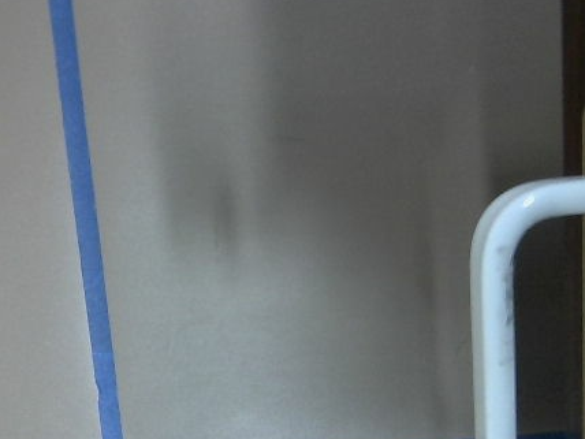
> I want to know how far the spot at pixel (66,297) is from the camera. I need it in inches. Number only.
12.2
> what depth is the spot at pixel (63,342) at
I need it in inches. Number only.
12.4
> From the camera, how far is the spot at pixel (120,276) (inches)? Number only.
12.2
> Along the viewing direction, how far away is the spot at pixel (256,405) (inches)? Number only.
12.6
> 4.8 inches — is the spot at pixel (60,8) closer than that to the camera?
no
